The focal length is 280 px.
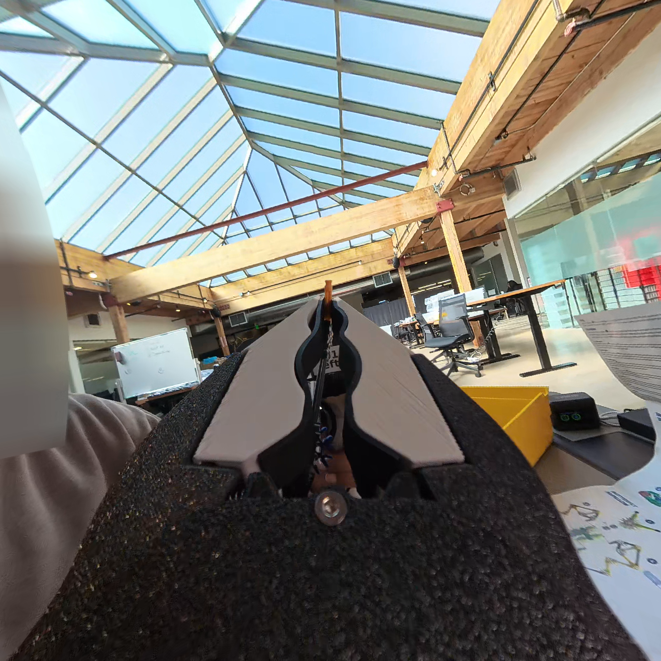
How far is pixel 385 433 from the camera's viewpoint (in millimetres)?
70

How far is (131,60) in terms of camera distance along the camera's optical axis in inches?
154.18

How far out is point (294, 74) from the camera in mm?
4537

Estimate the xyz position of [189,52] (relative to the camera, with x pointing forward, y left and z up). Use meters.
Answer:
(4.205, 2.143, 4.210)

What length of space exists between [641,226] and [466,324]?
8.035ft

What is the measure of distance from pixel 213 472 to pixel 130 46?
615.0 cm

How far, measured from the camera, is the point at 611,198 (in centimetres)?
371.5

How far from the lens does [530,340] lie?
4.909m

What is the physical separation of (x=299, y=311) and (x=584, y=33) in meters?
5.141

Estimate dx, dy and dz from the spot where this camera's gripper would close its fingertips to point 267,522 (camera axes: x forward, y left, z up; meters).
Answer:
(-0.103, 0.011, -0.049)

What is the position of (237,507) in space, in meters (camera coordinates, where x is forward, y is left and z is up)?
(0.052, 0.017, -0.033)

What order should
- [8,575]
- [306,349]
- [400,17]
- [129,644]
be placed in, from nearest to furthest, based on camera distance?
1. [129,644]
2. [306,349]
3. [8,575]
4. [400,17]

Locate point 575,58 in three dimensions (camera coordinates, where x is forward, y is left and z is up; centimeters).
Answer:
(333.7, -295.1, 327.9)

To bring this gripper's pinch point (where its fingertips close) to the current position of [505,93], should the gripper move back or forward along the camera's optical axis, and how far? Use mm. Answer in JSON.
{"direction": "forward", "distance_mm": 3144}

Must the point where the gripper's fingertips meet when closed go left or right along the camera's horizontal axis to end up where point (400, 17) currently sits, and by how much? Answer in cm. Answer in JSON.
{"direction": "right", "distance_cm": 88.1}

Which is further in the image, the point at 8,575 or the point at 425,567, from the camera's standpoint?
the point at 8,575

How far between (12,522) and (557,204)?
6.305m

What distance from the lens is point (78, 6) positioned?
3271mm

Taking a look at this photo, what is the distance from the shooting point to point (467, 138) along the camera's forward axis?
426.5 cm

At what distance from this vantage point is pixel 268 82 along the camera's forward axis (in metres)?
4.730

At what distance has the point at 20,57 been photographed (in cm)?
327.2

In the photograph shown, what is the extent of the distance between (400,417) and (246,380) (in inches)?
1.84

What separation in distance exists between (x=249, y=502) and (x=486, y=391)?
2.214 ft

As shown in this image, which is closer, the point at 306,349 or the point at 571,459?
the point at 306,349

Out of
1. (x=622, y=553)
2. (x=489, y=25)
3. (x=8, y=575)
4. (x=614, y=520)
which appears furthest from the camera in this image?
(x=489, y=25)

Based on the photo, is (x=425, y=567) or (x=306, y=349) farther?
(x=306, y=349)

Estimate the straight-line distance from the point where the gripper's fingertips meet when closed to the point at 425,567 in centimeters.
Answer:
12.1
